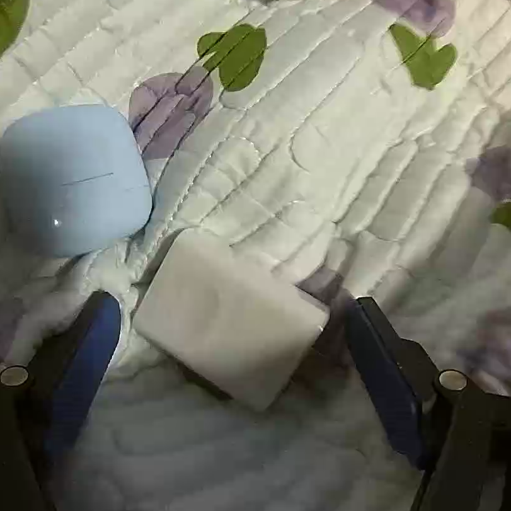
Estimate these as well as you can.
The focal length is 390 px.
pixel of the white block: <229, 319>
